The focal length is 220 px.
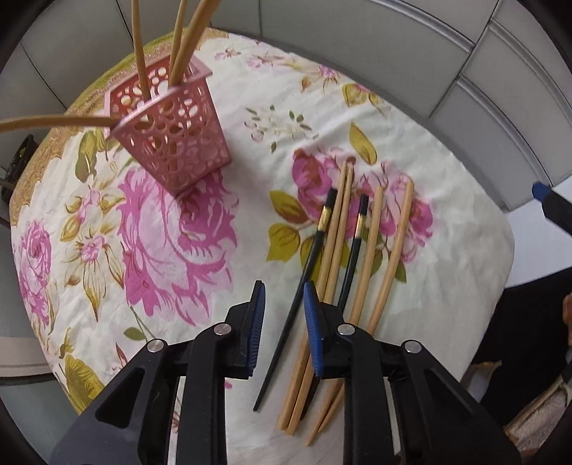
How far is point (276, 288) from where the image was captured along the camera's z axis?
164 mm

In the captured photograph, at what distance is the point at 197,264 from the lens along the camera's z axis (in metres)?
0.169

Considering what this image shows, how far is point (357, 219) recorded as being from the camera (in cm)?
17.6

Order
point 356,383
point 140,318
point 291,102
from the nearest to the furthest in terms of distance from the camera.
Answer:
point 356,383
point 140,318
point 291,102

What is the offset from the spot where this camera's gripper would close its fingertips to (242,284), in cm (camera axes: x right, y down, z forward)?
(-3.3, 0.4, 3.4)

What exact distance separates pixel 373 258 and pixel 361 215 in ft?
0.121

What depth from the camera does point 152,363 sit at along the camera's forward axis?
55 mm

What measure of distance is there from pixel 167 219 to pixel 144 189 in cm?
5.0

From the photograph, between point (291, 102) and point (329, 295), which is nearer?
point (329, 295)

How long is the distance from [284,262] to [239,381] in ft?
0.340

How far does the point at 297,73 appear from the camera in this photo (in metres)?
0.237

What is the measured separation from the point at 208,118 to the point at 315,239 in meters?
0.123

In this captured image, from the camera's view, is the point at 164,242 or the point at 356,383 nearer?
the point at 356,383

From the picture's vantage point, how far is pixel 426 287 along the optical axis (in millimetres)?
162

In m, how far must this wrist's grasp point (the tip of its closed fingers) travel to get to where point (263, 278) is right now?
0.040

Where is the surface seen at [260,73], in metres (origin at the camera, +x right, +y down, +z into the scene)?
(-0.035, -0.216, 0.238)

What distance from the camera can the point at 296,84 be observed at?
22.8 cm

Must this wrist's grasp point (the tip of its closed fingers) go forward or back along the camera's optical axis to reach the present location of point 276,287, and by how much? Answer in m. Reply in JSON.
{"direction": "forward", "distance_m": 0.034}

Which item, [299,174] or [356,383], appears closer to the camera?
[356,383]

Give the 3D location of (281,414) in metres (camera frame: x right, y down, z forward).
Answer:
(-0.004, 0.144, 0.132)

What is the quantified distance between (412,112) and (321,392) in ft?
2.466

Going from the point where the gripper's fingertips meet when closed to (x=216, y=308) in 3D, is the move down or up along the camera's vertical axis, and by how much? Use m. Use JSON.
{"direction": "down", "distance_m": 0.023}

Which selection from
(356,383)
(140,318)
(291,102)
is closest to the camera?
(356,383)

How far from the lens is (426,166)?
19.5cm

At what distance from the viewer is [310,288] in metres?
0.119

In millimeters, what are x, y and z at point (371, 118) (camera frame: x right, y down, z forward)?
(96, -130, 211)
